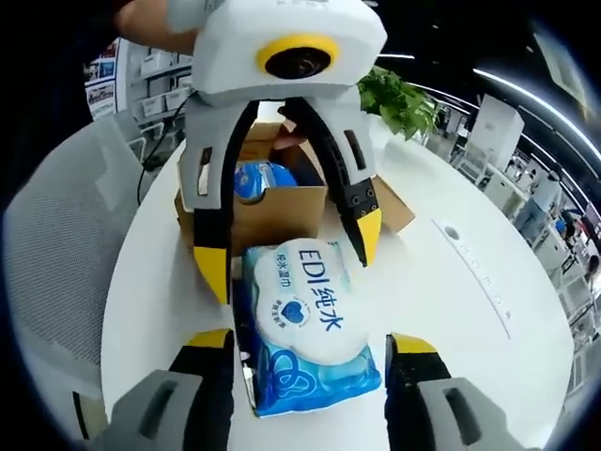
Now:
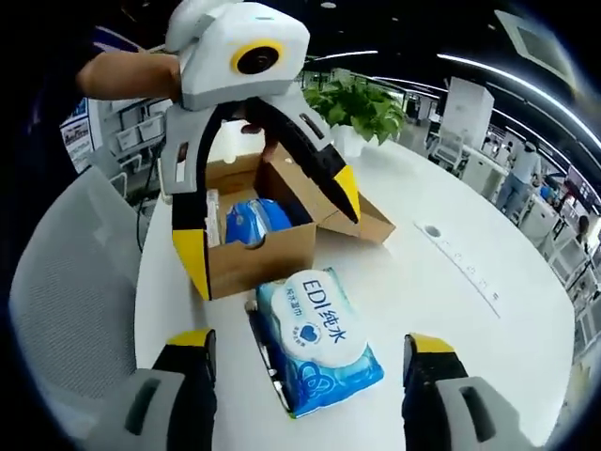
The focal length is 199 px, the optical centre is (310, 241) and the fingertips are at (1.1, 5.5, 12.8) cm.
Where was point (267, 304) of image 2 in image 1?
[250, 268]
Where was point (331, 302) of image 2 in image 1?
[329, 278]
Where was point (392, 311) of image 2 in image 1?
[399, 308]
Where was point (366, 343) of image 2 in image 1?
[366, 340]
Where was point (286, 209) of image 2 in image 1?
[296, 174]
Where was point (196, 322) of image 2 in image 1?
[174, 285]
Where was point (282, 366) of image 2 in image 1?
[256, 351]
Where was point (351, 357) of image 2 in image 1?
[344, 354]
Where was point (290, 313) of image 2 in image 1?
[275, 282]
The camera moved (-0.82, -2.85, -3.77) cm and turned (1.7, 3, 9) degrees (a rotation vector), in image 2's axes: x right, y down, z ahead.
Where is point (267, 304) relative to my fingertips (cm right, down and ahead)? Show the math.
Same point in image 1: (250, 268)
Lens distortion: small
Corrected for the turn = (250, 268) rotated by (-1.7, -3, -9) degrees = (244, 285)
Parallax in x = 244 - 267 = -23 px
Pixels from centre = 244 - 310 = -66 px
Depth = (focal length × move right - pixels from centre × move ahead) / parallax = (199 × (-0.82) - (-66) × (-3.77)) / (-23) = (-163.18 - 248.82) / (-23) = -412 / (-23) = 17.9 cm
Right of the camera ≈ -4.1 cm
Down from the camera ≈ 6.0 cm
From the fingertips = (right, down, depth) - fingertips = (-4.1, 6.0, 17.9) - (1.1, 5.5, 12.8) = (-5.2, 0.5, 5.1) cm
Would the fingertips close on that exact spot? no
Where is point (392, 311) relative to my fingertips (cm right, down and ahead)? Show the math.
Same point in image 1: (399, 308)
Lens distortion: too large to triangulate
Estimated depth ≈ 24.8 cm
Right of the camera ≈ 11.6 cm
Down from the camera ≈ 9.8 cm
From the fingertips = (right, down, depth) - fingertips = (11.6, 9.8, 24.8) - (1.1, 5.5, 12.8) = (10.5, 4.3, 12.0) cm
Would the fingertips close on that exact spot? no
